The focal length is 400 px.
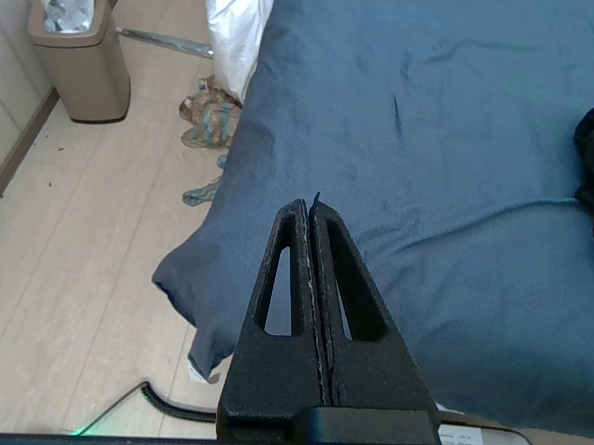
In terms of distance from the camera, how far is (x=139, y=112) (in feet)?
3.879

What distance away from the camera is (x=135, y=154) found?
3.682 ft

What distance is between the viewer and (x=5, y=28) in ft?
2.976

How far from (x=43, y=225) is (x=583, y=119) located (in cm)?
112.4

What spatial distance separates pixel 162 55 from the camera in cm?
128.5

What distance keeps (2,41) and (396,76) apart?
953 mm

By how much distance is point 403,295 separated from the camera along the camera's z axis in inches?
16.28

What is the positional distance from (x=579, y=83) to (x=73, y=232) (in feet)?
3.516

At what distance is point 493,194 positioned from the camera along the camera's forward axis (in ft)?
1.529

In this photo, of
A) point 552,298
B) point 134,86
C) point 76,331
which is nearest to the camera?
point 552,298

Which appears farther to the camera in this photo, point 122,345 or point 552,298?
point 122,345

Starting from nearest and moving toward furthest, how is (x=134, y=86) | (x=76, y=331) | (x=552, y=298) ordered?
(x=552, y=298), (x=76, y=331), (x=134, y=86)

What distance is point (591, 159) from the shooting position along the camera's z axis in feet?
1.572

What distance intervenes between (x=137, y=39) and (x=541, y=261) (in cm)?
133.4

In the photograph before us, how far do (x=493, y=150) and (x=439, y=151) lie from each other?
66mm

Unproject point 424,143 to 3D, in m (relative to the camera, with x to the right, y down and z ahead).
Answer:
(0.148, -0.094, 0.485)

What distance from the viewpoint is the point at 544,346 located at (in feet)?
1.409

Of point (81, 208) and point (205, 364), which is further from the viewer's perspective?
point (81, 208)

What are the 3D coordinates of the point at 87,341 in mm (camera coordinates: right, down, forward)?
(-489, 277, 887)

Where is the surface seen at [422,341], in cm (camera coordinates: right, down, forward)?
(12.9, 12.4, 42.2)

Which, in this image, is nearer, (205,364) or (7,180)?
(205,364)

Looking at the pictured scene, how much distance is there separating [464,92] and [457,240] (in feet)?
0.681

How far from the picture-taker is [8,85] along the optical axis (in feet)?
3.176
